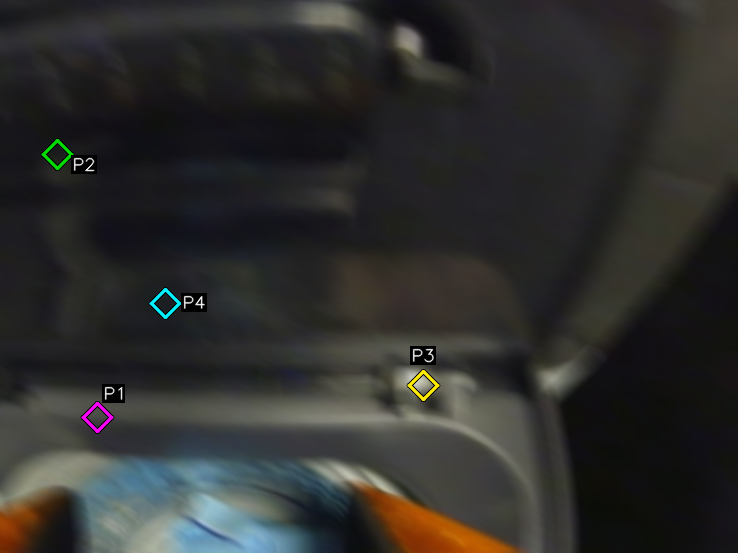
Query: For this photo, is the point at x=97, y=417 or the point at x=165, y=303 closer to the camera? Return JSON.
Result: {"estimate": "point at x=165, y=303"}
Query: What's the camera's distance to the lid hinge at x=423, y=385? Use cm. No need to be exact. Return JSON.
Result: {"estimate_cm": 26}
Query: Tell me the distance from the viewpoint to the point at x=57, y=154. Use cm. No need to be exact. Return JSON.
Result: {"estimate_cm": 14}
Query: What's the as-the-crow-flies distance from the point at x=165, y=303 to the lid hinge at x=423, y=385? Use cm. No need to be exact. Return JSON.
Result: {"estimate_cm": 14}
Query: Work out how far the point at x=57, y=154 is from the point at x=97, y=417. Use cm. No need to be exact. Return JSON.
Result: {"estimate_cm": 17}
